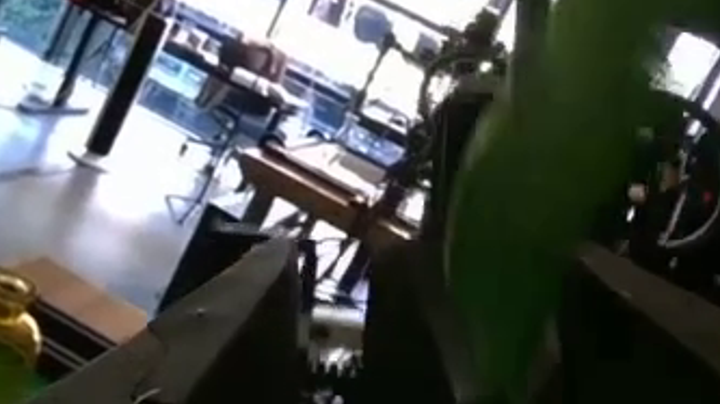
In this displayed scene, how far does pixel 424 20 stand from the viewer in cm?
424.0

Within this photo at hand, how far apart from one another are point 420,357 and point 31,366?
0.361m

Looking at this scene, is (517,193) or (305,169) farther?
(305,169)

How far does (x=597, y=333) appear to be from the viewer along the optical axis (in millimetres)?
89

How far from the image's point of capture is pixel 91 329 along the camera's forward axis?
0.667 metres

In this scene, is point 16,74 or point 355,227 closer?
point 355,227

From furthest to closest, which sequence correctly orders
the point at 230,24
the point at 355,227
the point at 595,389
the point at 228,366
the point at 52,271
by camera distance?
1. the point at 230,24
2. the point at 355,227
3. the point at 52,271
4. the point at 595,389
5. the point at 228,366

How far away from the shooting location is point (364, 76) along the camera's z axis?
14.013 feet

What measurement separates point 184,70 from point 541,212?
4231 mm

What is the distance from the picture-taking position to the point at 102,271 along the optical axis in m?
2.795

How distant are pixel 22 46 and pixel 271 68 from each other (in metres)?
1.648

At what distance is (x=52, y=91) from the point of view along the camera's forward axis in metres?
4.351

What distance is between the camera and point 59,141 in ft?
12.843

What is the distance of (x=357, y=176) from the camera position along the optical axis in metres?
2.055

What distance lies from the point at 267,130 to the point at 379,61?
2.655 feet

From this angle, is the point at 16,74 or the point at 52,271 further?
the point at 16,74

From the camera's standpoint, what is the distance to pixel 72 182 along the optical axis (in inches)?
136.87

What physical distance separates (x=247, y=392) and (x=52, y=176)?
3683 mm

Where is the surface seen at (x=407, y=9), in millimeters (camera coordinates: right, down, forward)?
(292, -1183, 4234)

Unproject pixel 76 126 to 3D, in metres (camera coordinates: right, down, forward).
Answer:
(-1.745, -0.468, 4.289)

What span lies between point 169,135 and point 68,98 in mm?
791

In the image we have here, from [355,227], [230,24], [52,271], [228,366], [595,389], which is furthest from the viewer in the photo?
[230,24]

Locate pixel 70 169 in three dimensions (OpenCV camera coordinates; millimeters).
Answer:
(-1495, -170, 3607)
